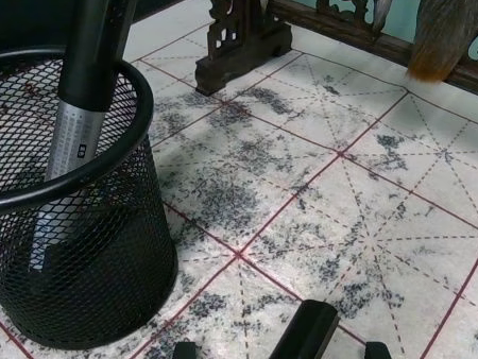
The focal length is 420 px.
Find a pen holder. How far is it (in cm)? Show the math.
Pixel: (104, 280)
Edge pixels: (22, 51), (66, 348)
Apparent size = √((66 - 22)² + (348 - 51)²) = 300 px
Actual size ≈ 12.5 cm
Depth = focal length × actual size / apparent size = 420 × 12.5 / 300 = 17.5 cm
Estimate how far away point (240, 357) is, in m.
0.183
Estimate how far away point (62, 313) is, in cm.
16.2
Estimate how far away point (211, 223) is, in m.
0.231
